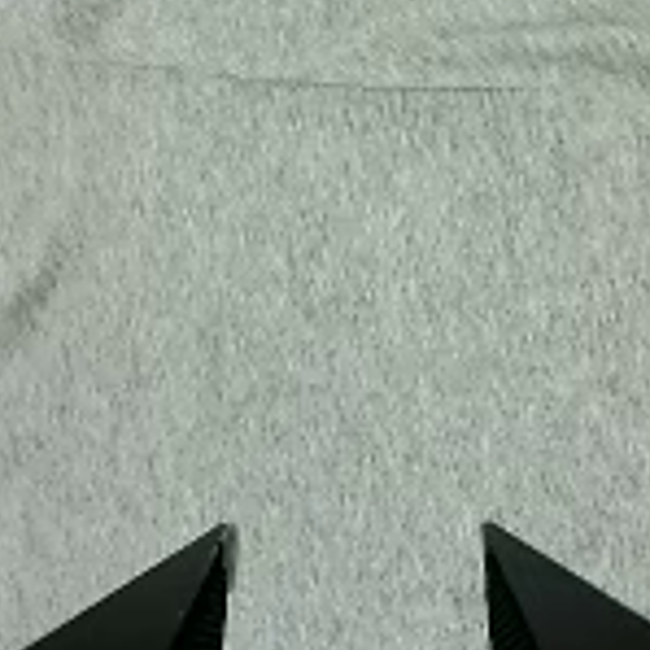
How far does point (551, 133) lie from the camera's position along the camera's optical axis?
0.330m

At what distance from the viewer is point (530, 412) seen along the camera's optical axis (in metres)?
0.332

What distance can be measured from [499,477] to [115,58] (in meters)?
0.214

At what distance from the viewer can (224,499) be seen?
0.379m

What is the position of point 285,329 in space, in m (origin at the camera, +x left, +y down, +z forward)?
(0.014, 0.002, 0.368)

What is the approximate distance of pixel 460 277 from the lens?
0.343m

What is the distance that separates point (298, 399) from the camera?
36.6 cm

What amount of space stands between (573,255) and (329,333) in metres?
0.089

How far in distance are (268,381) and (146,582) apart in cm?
23.3

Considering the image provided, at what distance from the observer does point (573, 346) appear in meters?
0.327

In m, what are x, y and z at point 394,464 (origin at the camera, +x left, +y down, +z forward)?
(-0.025, 0.049, 0.352)

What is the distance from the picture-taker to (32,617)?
415 millimetres

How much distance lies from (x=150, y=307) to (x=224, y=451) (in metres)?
0.063

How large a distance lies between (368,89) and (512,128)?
0.053 metres

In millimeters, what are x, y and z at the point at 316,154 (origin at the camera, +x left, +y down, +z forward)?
(3, -60, 363)

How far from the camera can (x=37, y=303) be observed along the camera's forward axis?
40.9 cm

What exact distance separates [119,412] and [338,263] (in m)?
0.109

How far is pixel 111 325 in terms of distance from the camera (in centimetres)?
39.5
